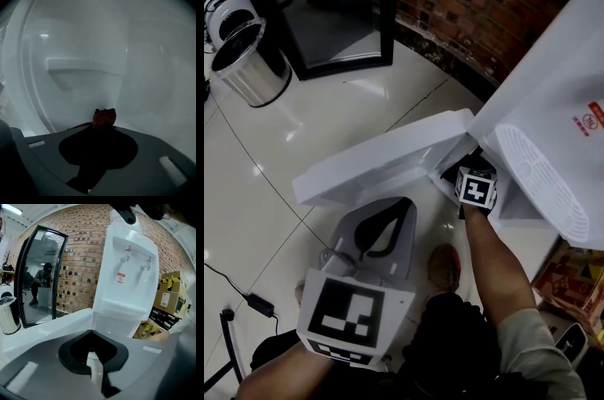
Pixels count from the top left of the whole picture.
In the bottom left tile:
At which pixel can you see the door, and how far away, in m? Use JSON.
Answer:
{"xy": [44, 330], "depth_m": 0.077}

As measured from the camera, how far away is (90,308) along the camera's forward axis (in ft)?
0.878

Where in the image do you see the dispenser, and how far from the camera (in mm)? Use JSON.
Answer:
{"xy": [128, 281], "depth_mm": 244}

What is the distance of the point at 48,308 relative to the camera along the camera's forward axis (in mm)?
498

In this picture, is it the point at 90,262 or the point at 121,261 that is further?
the point at 90,262

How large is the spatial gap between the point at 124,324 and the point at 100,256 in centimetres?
68.4

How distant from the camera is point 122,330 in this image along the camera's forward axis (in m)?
0.312

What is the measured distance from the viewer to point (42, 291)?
15.68 inches

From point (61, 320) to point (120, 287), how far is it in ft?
0.835

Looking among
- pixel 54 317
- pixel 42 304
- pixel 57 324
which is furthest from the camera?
pixel 54 317

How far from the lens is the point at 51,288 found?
458mm

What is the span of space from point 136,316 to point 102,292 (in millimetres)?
191

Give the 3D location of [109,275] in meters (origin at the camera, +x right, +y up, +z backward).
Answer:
(0.050, 0.107, -0.225)

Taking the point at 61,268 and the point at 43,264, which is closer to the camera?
the point at 43,264

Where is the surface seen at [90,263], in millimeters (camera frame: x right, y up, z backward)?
(-73, 428, -564)

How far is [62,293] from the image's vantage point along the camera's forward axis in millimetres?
643

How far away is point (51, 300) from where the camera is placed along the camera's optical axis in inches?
19.00

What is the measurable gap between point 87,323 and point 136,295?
0.847 ft

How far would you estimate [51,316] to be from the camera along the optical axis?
0.524 metres
